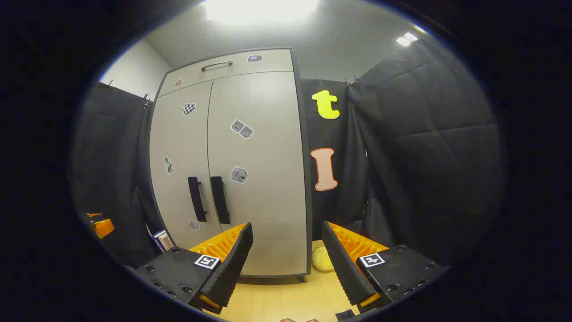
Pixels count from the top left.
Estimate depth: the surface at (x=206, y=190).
Maybe 341mm.
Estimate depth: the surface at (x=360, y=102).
Maybe 875mm.
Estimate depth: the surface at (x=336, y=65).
Maybe 1016mm.
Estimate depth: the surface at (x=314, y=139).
Maybe 919mm.
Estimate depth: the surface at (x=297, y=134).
Maybe 353mm.
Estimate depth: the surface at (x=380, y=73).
Maybe 597mm.
